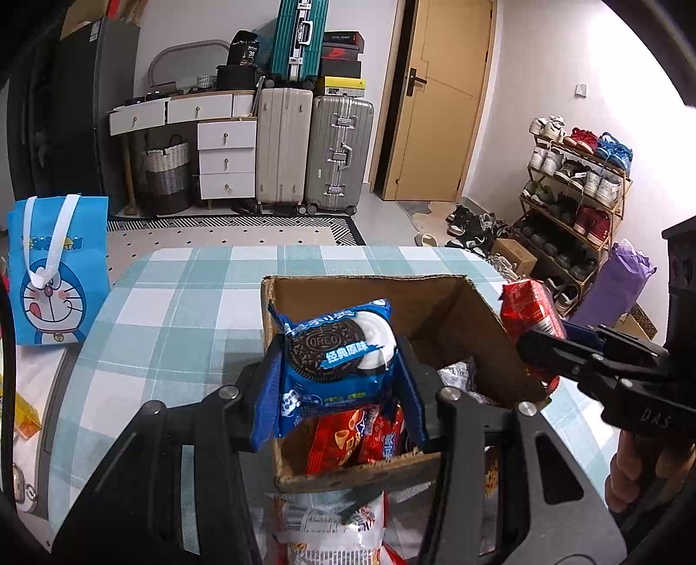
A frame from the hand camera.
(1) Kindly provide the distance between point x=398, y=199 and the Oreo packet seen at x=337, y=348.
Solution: ~2.84 m
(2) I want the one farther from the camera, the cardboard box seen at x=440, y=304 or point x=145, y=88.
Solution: point x=145, y=88
